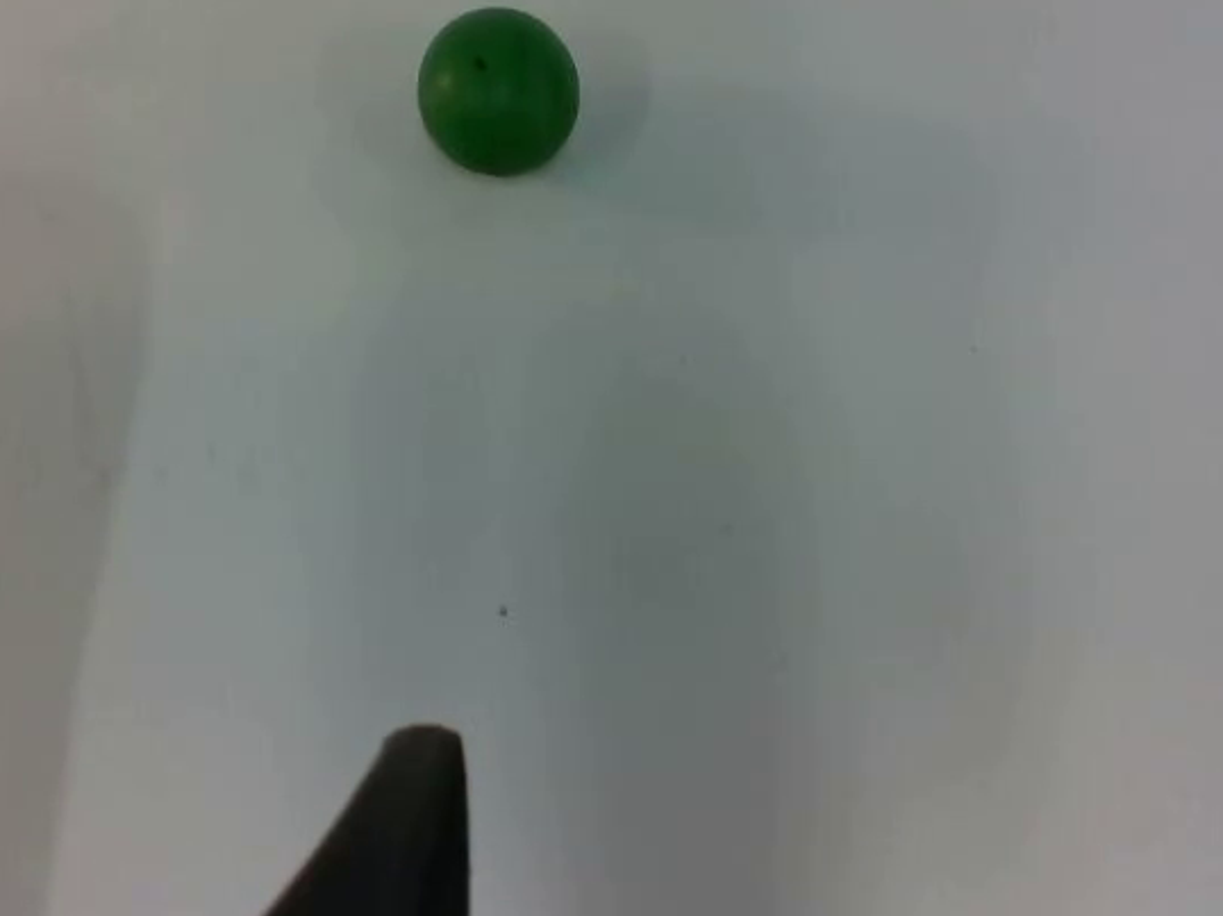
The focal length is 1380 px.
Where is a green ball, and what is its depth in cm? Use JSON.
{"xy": [498, 89], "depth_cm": 36.3}
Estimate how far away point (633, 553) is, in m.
0.366
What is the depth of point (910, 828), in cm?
34.8
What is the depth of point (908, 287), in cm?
38.8
